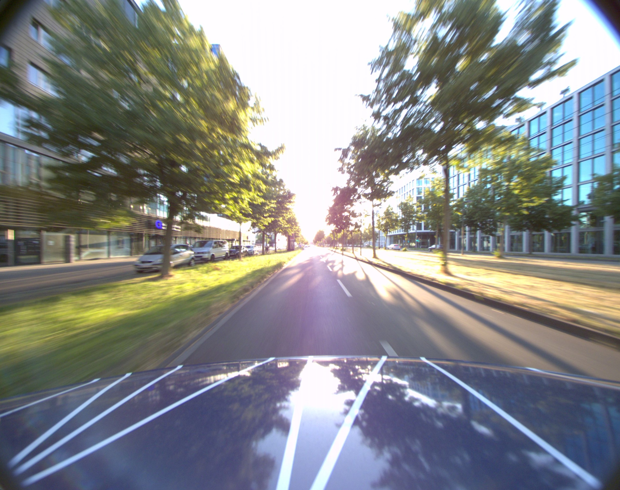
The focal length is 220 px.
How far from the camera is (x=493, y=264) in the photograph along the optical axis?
1426 centimetres

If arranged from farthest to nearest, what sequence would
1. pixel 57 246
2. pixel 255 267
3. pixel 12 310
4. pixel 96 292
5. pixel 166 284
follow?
pixel 57 246 → pixel 255 267 → pixel 166 284 → pixel 96 292 → pixel 12 310

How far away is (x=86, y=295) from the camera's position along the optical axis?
6639mm

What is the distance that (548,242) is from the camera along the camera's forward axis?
36.9 m

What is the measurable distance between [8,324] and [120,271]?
417 inches

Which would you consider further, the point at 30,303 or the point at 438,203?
the point at 438,203

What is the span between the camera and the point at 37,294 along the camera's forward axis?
7692 mm

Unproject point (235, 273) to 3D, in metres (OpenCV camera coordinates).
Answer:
(-3.96, 1.38, 11.41)

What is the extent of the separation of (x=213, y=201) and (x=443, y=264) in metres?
10.5

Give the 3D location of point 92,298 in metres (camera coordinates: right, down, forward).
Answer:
(-6.36, 1.50, 6.33)

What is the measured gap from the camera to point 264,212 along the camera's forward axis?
1925 centimetres

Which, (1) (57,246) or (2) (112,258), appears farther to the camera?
(2) (112,258)

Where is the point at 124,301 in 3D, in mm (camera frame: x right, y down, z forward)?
(-5268, 1532, 6160)

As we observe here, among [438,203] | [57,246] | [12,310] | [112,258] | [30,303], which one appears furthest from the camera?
[438,203]

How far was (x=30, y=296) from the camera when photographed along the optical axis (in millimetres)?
7389

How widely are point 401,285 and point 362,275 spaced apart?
271 cm

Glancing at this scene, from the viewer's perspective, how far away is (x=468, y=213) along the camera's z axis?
37972 mm

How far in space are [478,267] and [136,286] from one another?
17.1 m

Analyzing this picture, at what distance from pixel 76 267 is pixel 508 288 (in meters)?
23.7

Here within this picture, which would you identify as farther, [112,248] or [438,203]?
[438,203]

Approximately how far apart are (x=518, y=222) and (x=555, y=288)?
97.8 ft

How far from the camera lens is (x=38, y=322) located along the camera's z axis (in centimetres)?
463

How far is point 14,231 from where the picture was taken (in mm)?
14331
